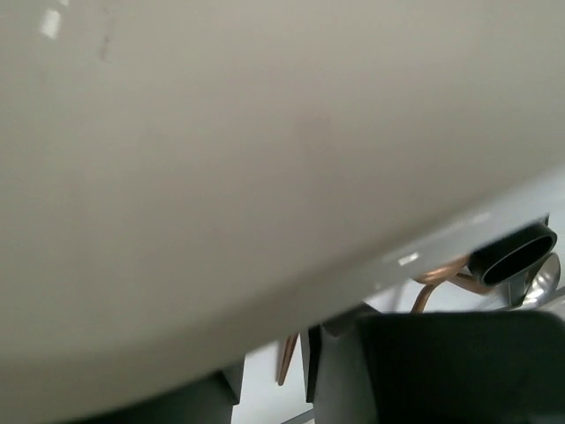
In this image, the depth of the copper handle near (287, 359) is roughly 22.1cm.
The image puts the spot at pixel (373, 32) at a depth of 12.8cm.
Depth comparison of the spot at pixel (503, 258) and the spot at pixel (80, 43): the farther is the spot at pixel (503, 258).
The actual distance between the copper handle near (287, 359) and the spot at pixel (298, 33) is close to 18.5cm.
From the look of it, the spot at pixel (298, 33) is 12.3cm from the camera.
The depth of the spot at pixel (414, 283) is 21.9cm.
Of the spot at pixel (412, 67) and the spot at pixel (17, 61), the more distant from the viewpoint is the spot at pixel (412, 67).
